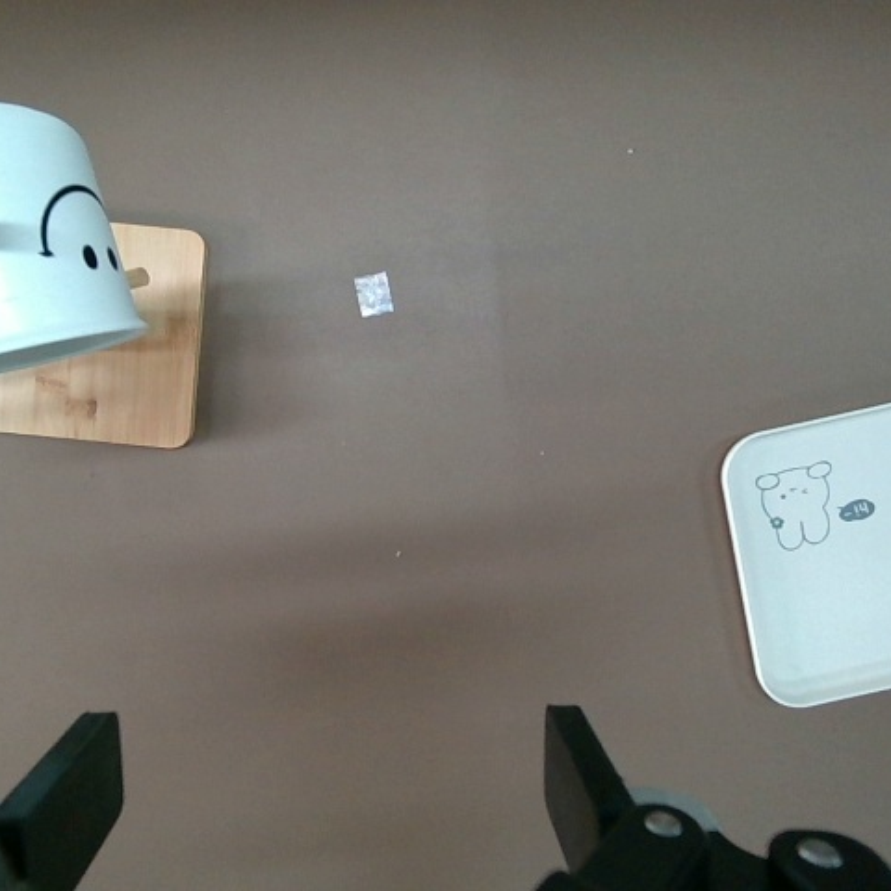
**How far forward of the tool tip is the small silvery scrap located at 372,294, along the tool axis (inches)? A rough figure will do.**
15in forward.

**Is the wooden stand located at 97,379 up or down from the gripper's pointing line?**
Go up.

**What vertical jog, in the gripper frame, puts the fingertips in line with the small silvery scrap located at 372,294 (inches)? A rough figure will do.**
It's 6in up.

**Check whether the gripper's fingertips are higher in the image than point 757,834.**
Yes.

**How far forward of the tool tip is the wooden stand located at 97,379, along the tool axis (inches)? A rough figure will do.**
15in forward.

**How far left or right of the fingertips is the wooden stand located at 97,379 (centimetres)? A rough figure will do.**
About 20cm to the left, I think.

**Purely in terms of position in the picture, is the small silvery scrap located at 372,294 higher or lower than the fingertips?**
In the picture, the small silvery scrap located at 372,294 appears higher than the fingertips.

